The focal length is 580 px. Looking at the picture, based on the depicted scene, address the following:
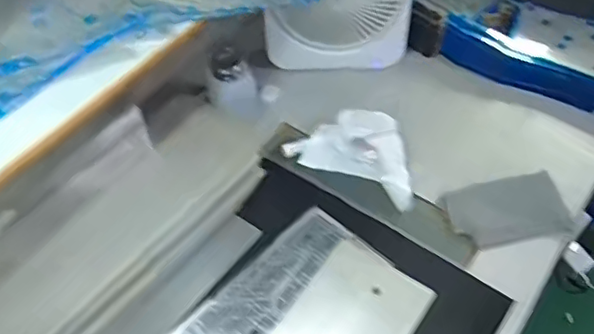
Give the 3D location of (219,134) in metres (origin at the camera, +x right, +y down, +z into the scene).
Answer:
(-0.087, -0.037, 0.678)

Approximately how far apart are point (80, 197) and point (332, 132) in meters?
0.308

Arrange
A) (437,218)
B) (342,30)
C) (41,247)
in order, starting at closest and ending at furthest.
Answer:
(41,247)
(437,218)
(342,30)

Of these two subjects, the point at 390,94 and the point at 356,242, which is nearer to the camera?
the point at 356,242

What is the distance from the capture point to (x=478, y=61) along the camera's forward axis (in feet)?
2.783

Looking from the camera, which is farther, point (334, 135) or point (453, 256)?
point (334, 135)

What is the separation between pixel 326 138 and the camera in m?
0.756

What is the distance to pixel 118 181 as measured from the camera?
0.650 metres

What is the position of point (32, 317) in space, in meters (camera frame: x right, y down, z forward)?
(-0.263, 0.151, 0.602)

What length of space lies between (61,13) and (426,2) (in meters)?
0.528

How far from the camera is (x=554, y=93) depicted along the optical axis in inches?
32.58

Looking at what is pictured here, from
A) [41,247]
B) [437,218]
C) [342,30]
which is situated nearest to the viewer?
[41,247]

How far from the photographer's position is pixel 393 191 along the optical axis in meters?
0.709

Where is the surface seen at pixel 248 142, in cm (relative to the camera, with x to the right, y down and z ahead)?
(-5.5, -2.8, 67.9)

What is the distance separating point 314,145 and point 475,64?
0.290 m

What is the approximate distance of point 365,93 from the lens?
0.844 meters

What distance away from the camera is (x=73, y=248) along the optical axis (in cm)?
63.1

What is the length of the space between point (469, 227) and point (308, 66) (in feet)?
1.084

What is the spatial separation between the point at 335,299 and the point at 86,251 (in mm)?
270

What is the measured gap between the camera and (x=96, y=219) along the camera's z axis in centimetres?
64.2

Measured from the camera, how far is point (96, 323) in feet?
1.941

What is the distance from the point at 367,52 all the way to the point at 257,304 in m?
0.394

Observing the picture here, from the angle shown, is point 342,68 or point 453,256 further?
point 342,68
